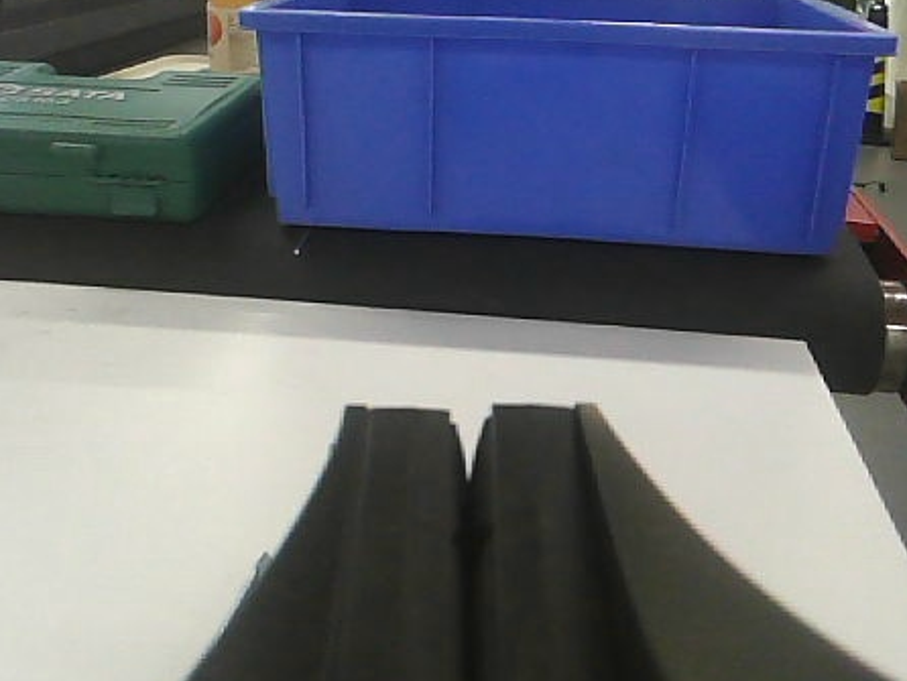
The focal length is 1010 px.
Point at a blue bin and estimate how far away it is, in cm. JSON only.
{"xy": [564, 110], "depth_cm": 74.7}
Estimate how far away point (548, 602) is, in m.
0.084
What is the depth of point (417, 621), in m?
0.081
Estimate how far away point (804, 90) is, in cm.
72.0
